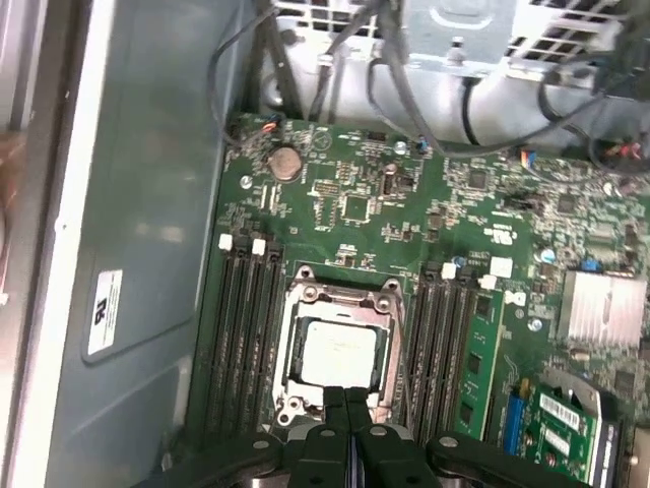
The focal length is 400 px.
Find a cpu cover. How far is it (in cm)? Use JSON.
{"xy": [340, 297], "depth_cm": 25.1}
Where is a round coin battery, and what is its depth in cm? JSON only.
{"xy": [285, 162], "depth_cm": 25.3}
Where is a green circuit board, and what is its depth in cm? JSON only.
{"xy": [406, 203], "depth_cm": 25.7}
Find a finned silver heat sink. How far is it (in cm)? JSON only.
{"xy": [608, 306], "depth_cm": 24.4}
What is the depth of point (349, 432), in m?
0.116
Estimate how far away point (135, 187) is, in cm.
15.9
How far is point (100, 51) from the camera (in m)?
0.112
